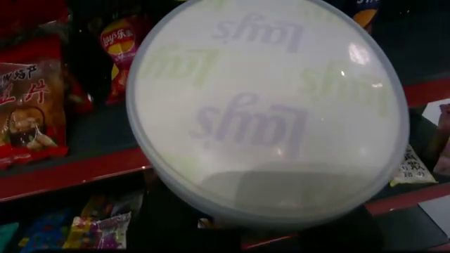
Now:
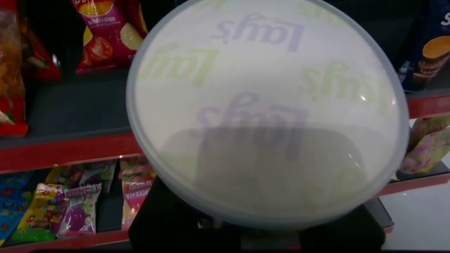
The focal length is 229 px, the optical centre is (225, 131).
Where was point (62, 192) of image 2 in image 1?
[95, 223]
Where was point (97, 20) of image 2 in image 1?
[122, 56]
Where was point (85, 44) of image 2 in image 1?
[113, 78]
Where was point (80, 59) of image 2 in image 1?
[109, 92]
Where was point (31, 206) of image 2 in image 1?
[68, 240]
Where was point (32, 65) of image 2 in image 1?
[72, 101]
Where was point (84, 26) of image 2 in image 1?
[112, 64]
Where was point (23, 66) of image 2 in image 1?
[65, 102]
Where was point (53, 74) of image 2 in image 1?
[88, 108]
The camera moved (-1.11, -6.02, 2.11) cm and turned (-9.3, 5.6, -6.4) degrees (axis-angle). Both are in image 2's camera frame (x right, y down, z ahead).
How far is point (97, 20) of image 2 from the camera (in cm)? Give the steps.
In image 1: (122, 56)
Lens distortion: small
With the camera's turn undone = (122, 56) rotated by (9.3, -5.6, 6.4) degrees = (97, -7)
Shift in y = -7 - 20 = -27 px
Pixels from centre = -7 - 131 = -138 px
Depth = (focal length * move down - pixels from centre * move ahead) / shift = (229 * (-6.02) - (-138) * 2.11) / (-27) = (-1378.58 - (-291.18)) / (-27) = -1087.4 / (-27) = 40.3 cm
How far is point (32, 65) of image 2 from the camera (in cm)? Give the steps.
In image 1: (72, 101)
Lens distortion: small
With the camera's turn undone = (72, 101) rotated by (9.3, -5.6, 6.4) degrees = (37, 38)
Shift in y = 38 - 65 = -27 px
Pixels from centre = 38 - 131 = -93 px
Depth = (focal length * move down - pixels from centre * move ahead) / shift = (229 * (-6.02) - (-93) * 2.11) / (-27) = (-1378.58 - (-196.23)) / (-27) = -1182.35 / (-27) = 43.8 cm
